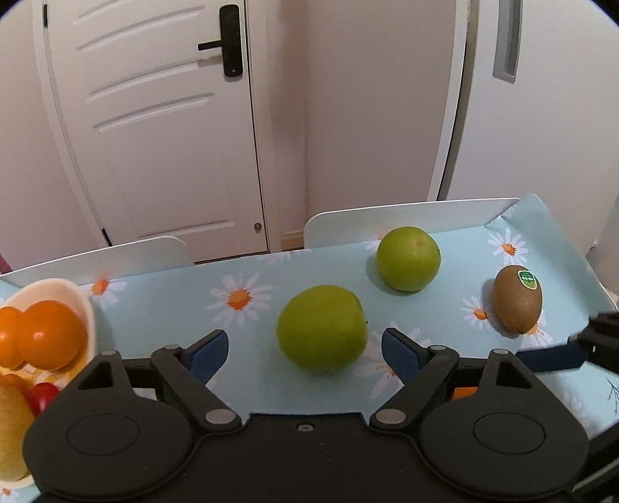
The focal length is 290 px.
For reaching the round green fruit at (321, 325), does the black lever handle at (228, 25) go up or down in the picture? Down
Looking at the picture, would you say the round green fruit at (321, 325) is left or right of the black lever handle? Right
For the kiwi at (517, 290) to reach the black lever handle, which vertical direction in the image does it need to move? Up
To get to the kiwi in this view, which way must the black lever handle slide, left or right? Right
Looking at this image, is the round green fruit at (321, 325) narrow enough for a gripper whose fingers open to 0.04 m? No
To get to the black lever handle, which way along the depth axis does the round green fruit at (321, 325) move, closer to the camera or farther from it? Farther
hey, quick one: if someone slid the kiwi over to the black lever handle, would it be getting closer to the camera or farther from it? Farther
